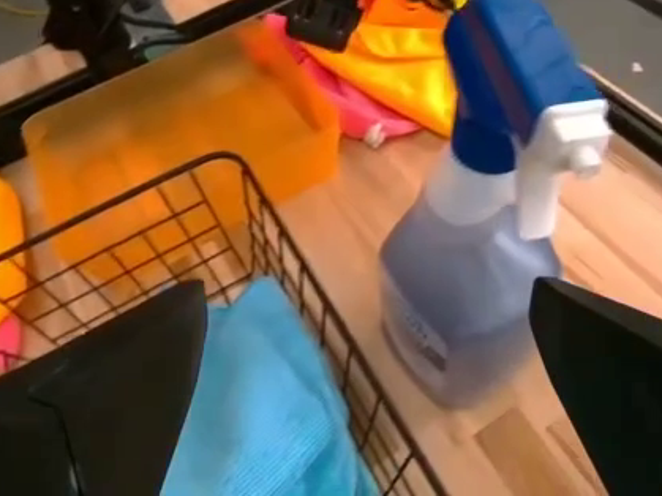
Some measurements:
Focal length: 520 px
Is the spray bottle seen at (x=476, y=244) right of the gripper or left of it? right
In the direction the gripper is pointing, how far off is the spray bottle seen at (x=476, y=244)? 14.0 cm
